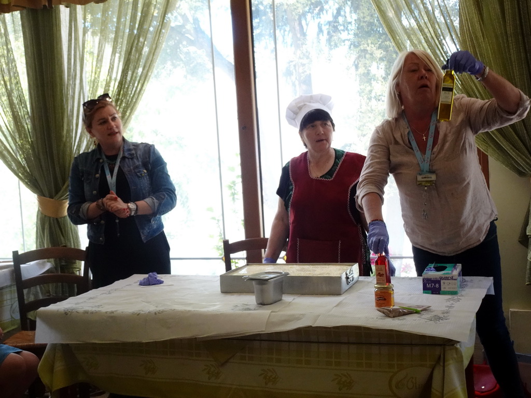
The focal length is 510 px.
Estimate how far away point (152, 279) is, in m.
1.914
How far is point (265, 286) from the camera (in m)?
1.485
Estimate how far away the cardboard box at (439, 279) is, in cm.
149.8
